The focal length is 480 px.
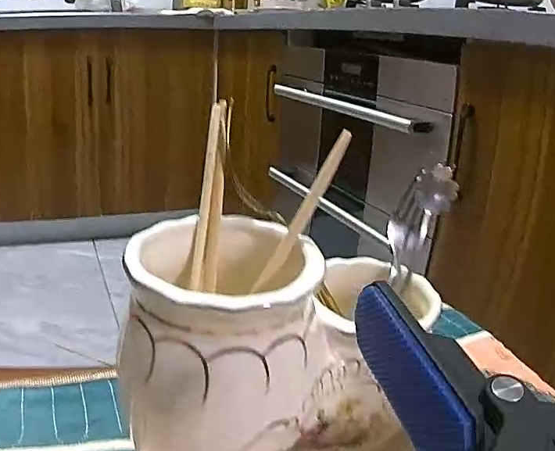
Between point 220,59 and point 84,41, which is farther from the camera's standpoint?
point 220,59

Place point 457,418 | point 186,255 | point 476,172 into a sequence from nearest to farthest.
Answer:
point 457,418 → point 186,255 → point 476,172

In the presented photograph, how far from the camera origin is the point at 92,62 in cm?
138.7

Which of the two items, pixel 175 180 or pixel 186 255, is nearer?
pixel 186 255

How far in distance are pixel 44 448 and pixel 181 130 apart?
1.476 metres

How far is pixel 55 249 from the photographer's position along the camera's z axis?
1.514 meters

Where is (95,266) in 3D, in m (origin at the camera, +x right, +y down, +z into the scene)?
(-0.569, 0.141, 1.453)

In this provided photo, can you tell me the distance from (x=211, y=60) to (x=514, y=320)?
1.300 metres

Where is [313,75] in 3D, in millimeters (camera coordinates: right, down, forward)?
(89, -336, 1065)

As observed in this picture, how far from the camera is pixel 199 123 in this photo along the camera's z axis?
163.8 centimetres

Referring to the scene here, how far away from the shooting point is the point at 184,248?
0.230m

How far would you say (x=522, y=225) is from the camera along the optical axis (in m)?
0.624

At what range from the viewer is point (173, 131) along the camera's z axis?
1.604m

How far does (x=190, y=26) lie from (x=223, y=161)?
1410 millimetres

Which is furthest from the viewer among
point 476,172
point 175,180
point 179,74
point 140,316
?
point 175,180

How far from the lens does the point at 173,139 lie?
5.292 feet

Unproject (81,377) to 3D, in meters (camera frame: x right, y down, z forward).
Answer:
(-0.123, 0.104, 0.289)

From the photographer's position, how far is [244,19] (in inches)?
50.79

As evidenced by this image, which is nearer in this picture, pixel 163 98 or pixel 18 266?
pixel 18 266

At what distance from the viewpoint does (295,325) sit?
0.628 ft

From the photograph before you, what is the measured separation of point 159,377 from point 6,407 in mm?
141

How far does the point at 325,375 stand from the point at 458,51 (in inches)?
26.06

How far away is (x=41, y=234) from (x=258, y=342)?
61.16 inches
